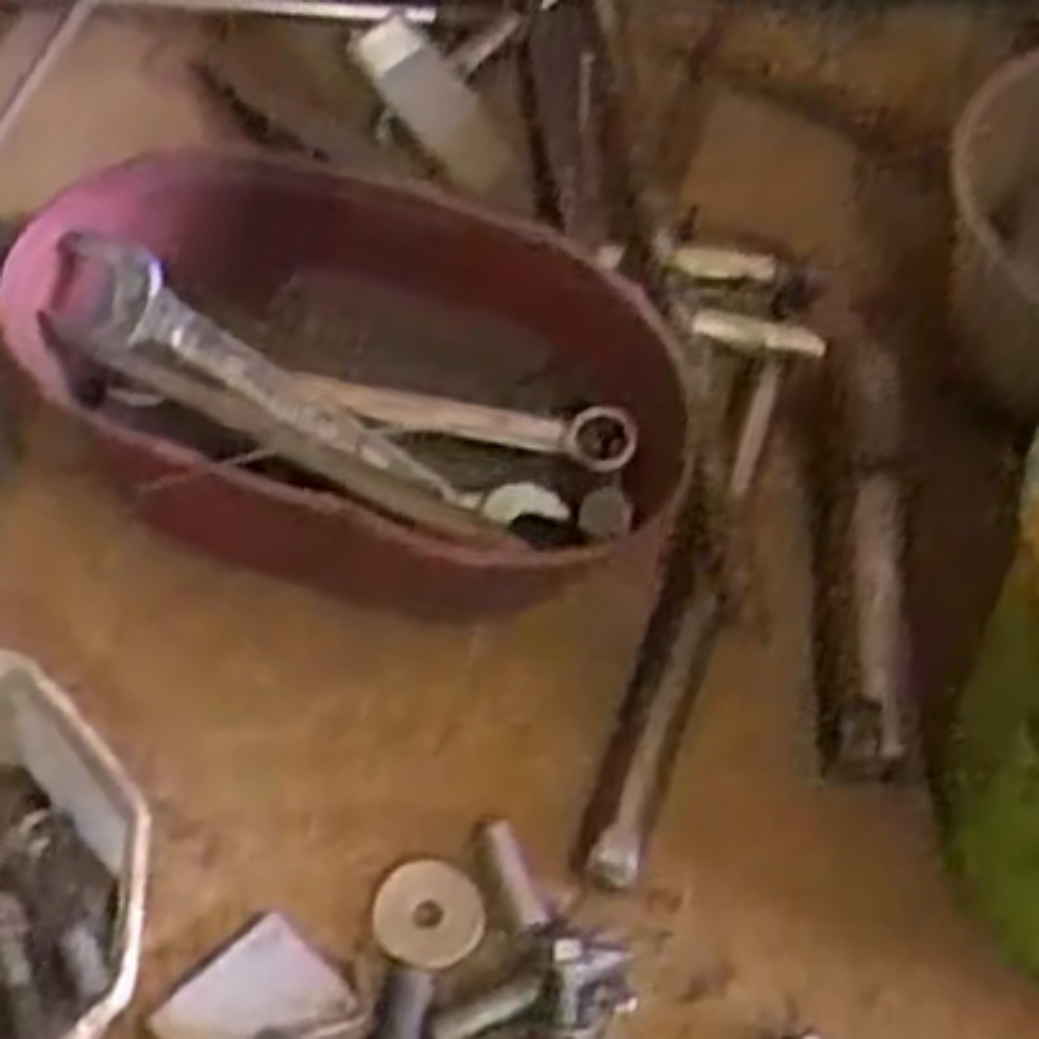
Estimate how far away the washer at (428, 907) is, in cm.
46.7
